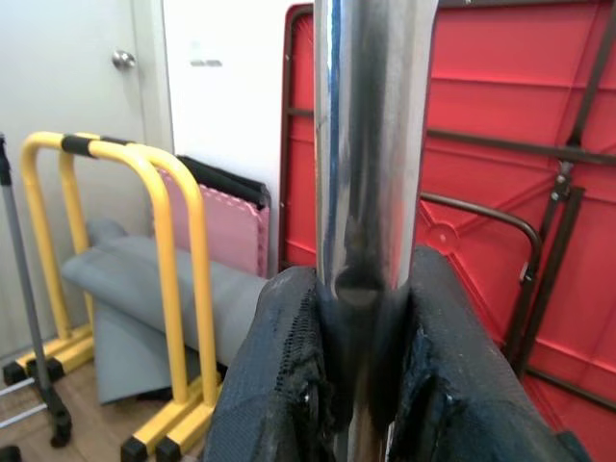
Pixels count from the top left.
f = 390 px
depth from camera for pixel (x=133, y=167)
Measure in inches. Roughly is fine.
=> 35 in.
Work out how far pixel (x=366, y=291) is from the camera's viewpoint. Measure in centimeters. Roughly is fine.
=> 7 cm.
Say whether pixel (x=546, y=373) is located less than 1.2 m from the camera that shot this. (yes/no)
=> Yes.
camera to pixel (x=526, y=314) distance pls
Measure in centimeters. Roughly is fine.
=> 71 cm.
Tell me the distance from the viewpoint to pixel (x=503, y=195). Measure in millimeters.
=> 726 mm.
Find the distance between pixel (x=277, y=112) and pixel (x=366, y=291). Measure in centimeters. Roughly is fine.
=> 108 cm.
